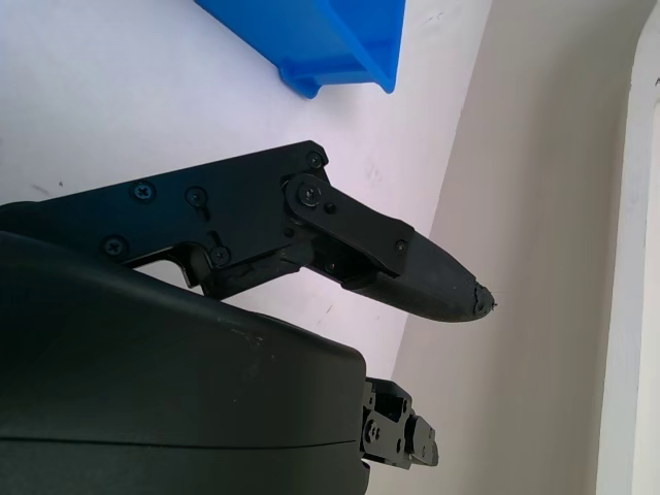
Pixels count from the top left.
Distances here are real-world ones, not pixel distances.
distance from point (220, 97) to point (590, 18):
56.8 centimeters
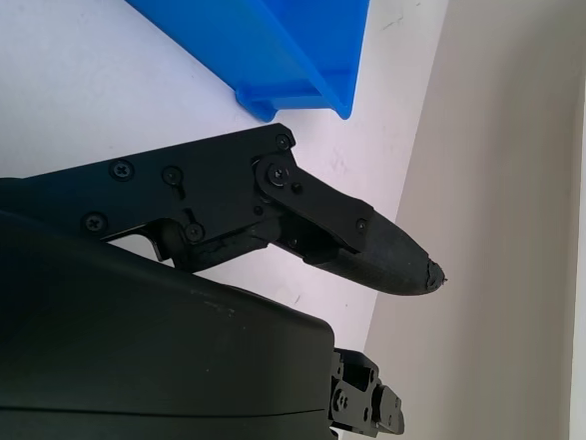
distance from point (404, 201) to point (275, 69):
35.9 centimeters
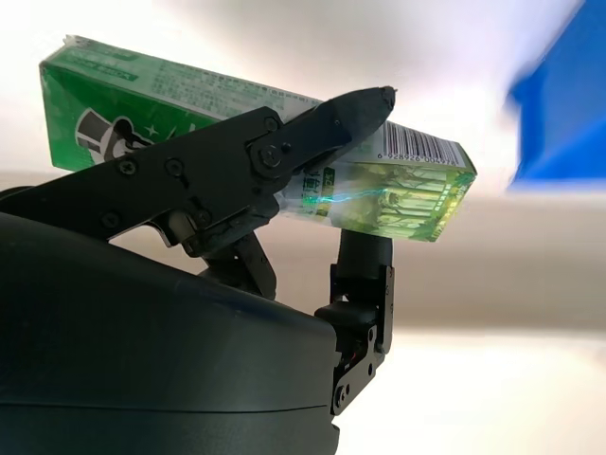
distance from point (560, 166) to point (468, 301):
33.0 centimeters
